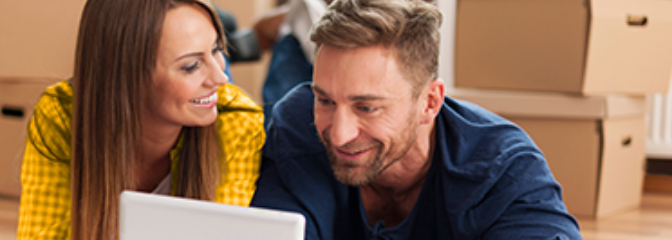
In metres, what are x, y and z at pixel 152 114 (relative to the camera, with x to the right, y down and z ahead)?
(-0.23, -0.01, 1.25)

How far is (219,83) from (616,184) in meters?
1.49

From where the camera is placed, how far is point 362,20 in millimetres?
1170

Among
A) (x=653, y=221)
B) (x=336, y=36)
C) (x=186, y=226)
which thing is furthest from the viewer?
(x=653, y=221)

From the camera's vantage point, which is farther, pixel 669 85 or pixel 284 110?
pixel 669 85

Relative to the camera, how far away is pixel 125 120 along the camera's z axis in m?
1.20

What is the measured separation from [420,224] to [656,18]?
139 cm

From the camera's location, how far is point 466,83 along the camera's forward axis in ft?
8.29

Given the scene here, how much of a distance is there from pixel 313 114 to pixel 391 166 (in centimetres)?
13

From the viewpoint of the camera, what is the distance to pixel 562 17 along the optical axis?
7.62ft

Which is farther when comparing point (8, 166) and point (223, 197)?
point (8, 166)

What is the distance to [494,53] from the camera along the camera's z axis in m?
2.46

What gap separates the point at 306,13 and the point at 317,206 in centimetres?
113

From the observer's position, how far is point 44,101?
131 cm

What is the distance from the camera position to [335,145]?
1.19 m

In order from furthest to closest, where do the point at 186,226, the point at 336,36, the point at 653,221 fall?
the point at 653,221 → the point at 336,36 → the point at 186,226

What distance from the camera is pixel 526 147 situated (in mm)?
1277

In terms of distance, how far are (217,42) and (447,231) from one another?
0.40 m

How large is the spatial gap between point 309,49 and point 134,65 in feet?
3.74

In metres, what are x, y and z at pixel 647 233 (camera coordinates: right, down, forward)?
(0.68, 0.25, 2.17)

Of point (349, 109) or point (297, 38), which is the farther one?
point (297, 38)

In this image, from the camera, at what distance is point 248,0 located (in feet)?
9.84

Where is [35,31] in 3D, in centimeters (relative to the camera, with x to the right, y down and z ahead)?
(-75, -22, 243)
